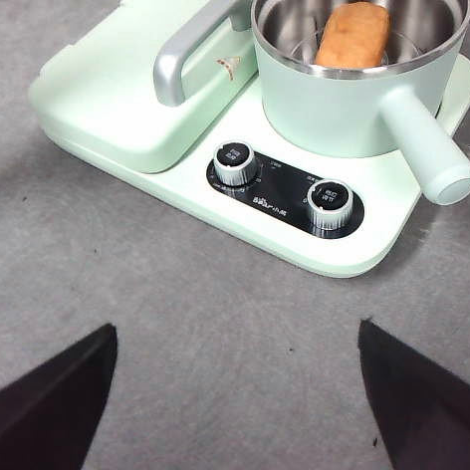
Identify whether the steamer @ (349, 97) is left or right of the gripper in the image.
Right
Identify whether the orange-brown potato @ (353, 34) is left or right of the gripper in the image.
Right
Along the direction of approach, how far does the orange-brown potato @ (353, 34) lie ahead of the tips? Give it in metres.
Approximately 0.242 metres
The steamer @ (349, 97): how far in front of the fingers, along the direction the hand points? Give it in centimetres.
Approximately 21.8 centimetres
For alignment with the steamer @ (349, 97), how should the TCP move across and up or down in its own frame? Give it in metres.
Right: 0.077 metres; up: 0.045 metres
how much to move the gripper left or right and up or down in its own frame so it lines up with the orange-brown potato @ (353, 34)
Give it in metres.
Right: 0.082 metres; up: 0.085 metres
